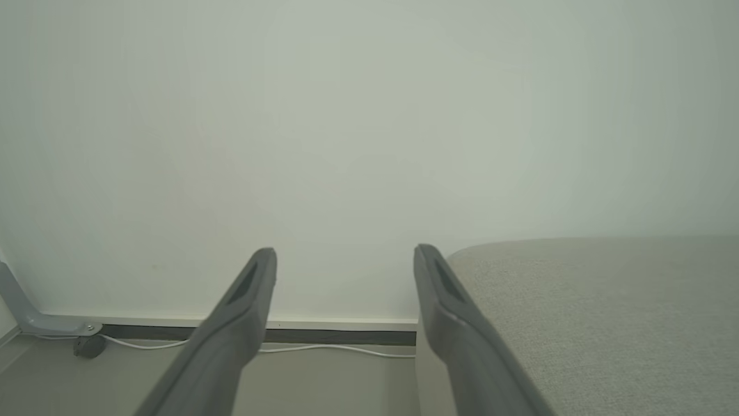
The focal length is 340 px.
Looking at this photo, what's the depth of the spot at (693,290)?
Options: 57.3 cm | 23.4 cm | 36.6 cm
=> 36.6 cm
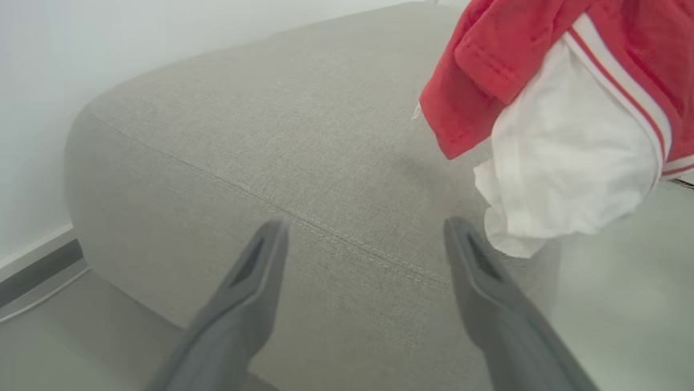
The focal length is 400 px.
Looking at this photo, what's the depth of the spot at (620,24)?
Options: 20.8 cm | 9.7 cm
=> 20.8 cm
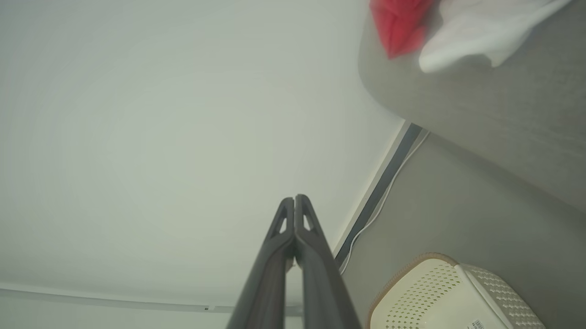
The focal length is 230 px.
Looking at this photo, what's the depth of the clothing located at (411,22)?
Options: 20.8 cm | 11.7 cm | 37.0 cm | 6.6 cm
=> 20.8 cm
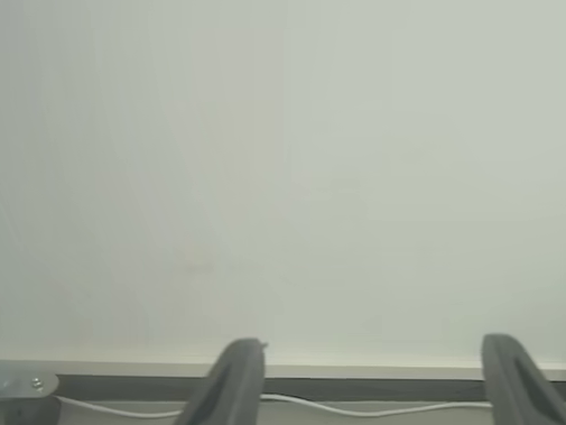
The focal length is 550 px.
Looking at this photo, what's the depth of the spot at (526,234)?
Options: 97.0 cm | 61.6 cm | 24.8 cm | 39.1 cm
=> 61.6 cm
